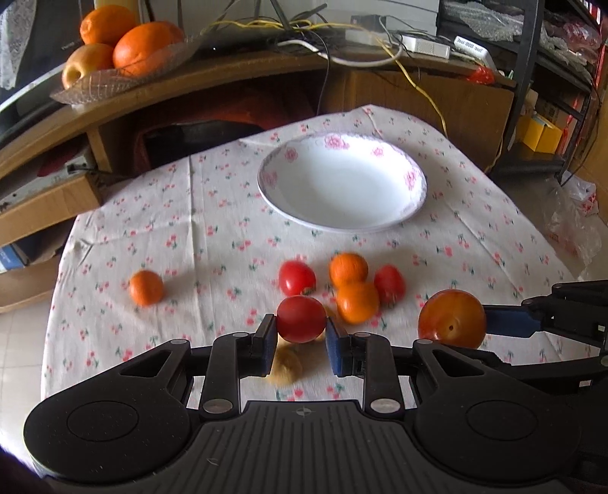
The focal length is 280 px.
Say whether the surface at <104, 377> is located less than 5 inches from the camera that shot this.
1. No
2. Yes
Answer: 2
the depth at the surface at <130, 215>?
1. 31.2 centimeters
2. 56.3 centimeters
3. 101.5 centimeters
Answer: 1
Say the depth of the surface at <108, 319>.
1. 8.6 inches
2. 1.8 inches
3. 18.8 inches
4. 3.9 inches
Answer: 1
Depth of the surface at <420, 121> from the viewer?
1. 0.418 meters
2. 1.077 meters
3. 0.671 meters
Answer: 1
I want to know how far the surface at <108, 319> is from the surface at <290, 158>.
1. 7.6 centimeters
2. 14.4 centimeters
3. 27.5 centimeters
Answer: 3
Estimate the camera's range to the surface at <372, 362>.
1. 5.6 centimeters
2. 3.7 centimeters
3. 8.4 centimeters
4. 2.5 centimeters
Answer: 3
